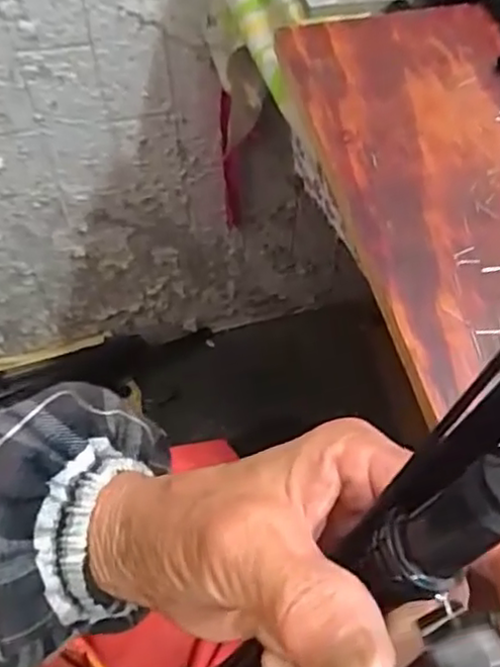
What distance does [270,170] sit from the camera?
947mm

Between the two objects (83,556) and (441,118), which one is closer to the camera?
(83,556)

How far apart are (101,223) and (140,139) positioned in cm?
15.8

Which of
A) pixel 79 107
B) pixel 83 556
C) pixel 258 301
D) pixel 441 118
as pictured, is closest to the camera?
pixel 83 556

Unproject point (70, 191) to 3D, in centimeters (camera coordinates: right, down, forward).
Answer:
(-22.7, -17.8, 91.0)

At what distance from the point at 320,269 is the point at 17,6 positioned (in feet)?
2.31

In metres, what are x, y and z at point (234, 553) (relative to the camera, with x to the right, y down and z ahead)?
(-0.004, 0.058, 0.170)

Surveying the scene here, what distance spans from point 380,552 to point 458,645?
1.11 inches

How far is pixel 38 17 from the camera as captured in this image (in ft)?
2.31

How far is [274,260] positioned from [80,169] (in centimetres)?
36.8

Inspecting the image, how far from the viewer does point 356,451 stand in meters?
0.20

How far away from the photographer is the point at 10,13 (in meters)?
0.70

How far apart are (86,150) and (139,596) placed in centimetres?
72.4

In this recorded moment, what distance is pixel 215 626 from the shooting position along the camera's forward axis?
0.710ft

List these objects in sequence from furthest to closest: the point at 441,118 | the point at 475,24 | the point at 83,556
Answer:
1. the point at 475,24
2. the point at 441,118
3. the point at 83,556

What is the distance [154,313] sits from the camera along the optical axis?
1.20 m

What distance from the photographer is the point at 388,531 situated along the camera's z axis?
0.16 meters

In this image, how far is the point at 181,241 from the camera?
104.8 centimetres

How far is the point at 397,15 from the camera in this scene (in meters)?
0.50

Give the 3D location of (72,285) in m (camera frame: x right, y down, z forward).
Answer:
(-0.270, -0.068, 1.076)

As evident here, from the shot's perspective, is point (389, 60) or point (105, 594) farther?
point (389, 60)

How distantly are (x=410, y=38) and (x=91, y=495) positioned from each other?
40.4cm

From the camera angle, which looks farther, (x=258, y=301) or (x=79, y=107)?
(x=258, y=301)
